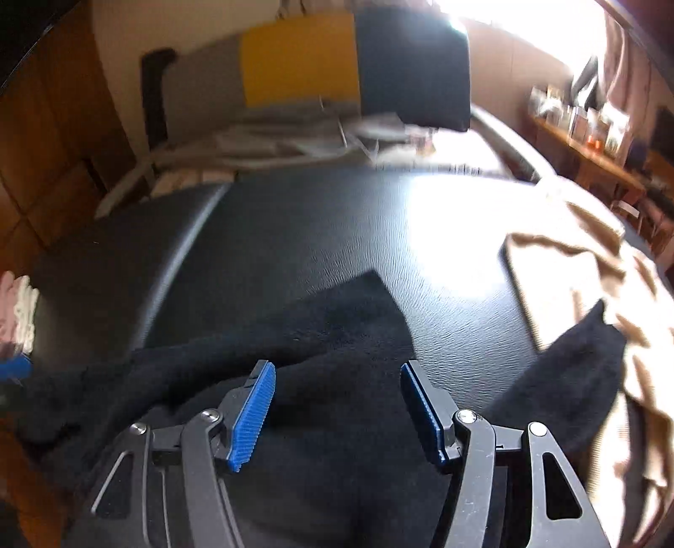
The vector from the black tabletop located at [294, 235] to the black garment located at [344, 337] has a length of 128 mm.
The vector from the spot at pixel [442, 407] to the spot at pixel [242, 137] has a length of 768 mm.
The vector from the spot at pixel [410, 390] to the spot at pixel [388, 406] has a length of 57 mm.
The vector from the spot at pixel [393, 143] to the spot at pixel [137, 172] has a length of 834 mm.
Relative to the camera, the black garment located at [344, 337] sits at a depth of 187 mm.
Along the camera's viewing axis, the spot at pixel [388, 406] is 153 mm out.
